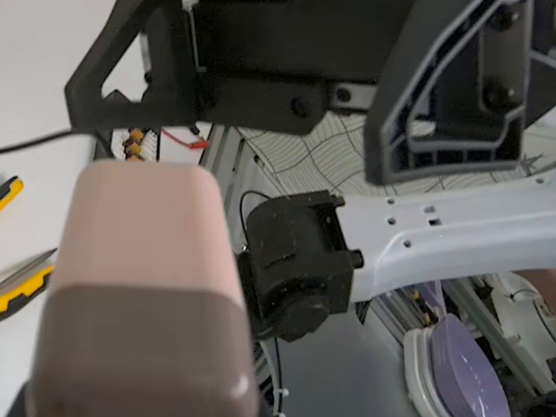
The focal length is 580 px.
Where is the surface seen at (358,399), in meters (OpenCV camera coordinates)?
(0.077, 0.189, 0.741)

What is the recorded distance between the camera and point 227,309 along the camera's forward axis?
76mm

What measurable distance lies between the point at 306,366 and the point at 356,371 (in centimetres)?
11.5

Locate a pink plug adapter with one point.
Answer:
(145, 286)

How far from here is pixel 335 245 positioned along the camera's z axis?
484 mm

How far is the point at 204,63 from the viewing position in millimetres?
250

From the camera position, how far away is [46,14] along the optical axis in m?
0.527

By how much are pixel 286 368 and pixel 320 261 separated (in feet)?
0.646

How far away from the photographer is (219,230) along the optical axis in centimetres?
8.8

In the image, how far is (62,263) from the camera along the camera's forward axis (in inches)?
3.02

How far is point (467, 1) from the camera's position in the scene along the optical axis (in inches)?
7.05

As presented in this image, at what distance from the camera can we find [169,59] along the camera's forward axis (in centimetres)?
23.3

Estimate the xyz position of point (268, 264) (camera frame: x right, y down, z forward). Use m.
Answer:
(-0.012, 0.038, 0.479)
